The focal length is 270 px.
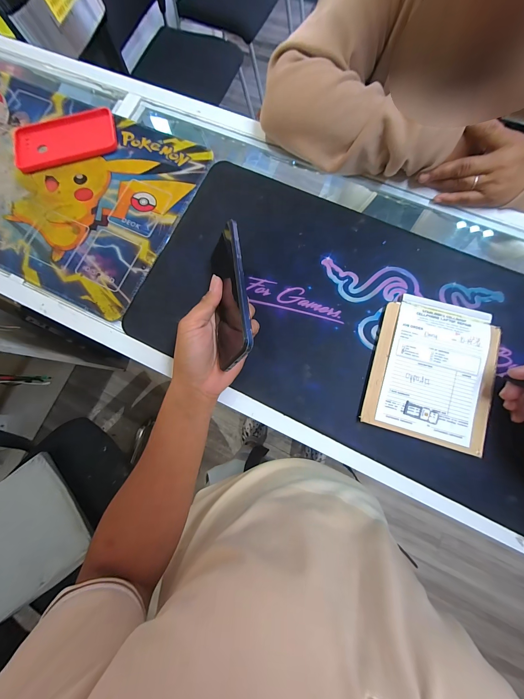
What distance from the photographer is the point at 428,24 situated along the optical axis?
324 mm

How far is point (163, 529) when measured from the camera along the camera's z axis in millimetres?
309

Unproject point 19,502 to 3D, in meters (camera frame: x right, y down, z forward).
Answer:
(-0.725, 0.458, 0.797)

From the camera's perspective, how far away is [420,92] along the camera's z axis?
14.06 inches

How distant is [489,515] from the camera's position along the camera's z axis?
0.974 ft

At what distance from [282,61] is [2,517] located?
1.248 meters

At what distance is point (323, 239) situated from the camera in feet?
1.213

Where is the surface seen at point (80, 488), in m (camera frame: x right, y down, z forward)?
(-0.572, 0.437, 0.839)

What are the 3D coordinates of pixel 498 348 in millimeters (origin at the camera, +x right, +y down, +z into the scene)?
(290, -1, 327)

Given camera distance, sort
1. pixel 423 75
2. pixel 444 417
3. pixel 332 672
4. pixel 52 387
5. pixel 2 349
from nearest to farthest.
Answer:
pixel 332 672 < pixel 444 417 < pixel 423 75 < pixel 2 349 < pixel 52 387

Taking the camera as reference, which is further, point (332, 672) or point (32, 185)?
point (32, 185)

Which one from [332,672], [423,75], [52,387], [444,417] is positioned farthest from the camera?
[52,387]

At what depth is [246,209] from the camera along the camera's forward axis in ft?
1.269

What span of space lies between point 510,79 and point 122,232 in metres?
0.503

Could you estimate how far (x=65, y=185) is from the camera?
0.408 meters

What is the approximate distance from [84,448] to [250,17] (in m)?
2.135

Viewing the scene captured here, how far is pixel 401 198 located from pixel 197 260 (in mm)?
313

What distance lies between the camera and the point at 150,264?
37.7cm

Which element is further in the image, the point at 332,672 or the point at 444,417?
the point at 444,417

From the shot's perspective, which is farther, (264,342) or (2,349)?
(2,349)

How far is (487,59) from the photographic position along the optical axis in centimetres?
30.3

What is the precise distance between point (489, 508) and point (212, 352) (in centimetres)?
35.6

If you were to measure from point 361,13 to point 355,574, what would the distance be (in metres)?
0.598
